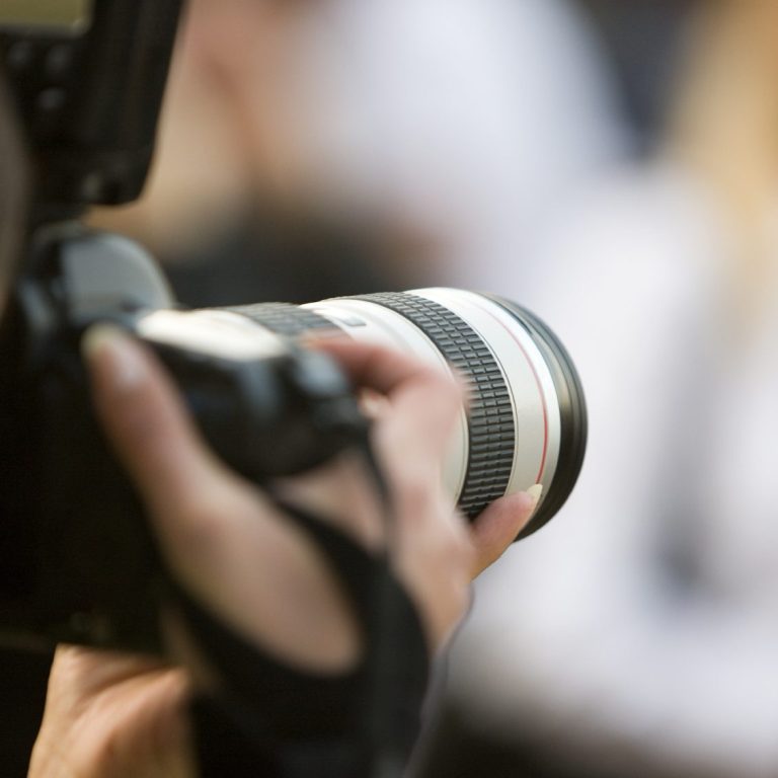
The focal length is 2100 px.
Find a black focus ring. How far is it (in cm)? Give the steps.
Location: (481, 395)
Opposite edges: (424, 298), (506, 490)
Span in pixels = √((506 - 424)² + (490 - 298)²) = 209 px
Real span ≈ 6.8 cm
Depth = focal length · real span / span in pixels = 2100 · 6.8 / 209 = 68.3 cm
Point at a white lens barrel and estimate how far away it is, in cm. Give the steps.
Location: (495, 376)
Opposite edges: (246, 306), (580, 464)
Span in pixels = √((580 - 246)² + (464 - 306)²) = 369 px
Real span ≈ 12.3 cm
Depth = focal length · real span / span in pixels = 2100 · 12.3 / 369 = 70.0 cm
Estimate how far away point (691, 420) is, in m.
0.932
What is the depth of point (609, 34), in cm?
98.2
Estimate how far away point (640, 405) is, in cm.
94.4
